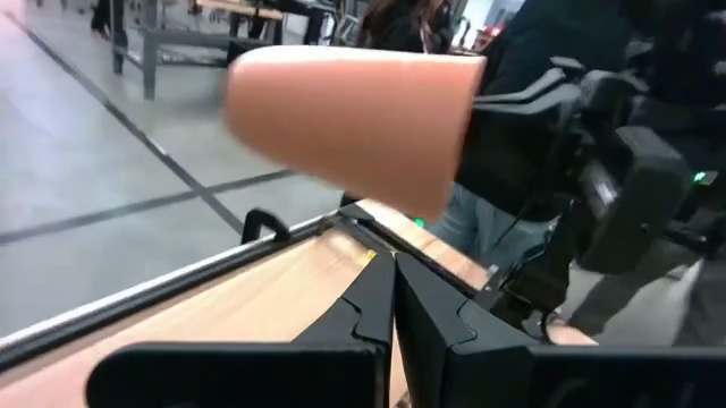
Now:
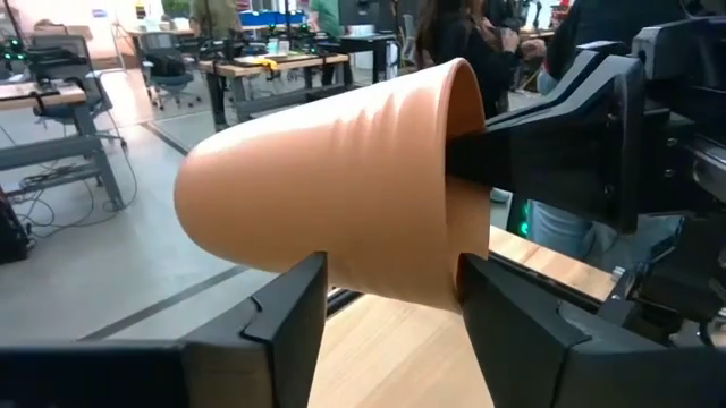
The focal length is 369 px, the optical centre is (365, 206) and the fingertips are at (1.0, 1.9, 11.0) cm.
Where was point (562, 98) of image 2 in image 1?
[527, 100]
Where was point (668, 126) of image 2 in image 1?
[582, 142]
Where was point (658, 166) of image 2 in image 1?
[566, 164]
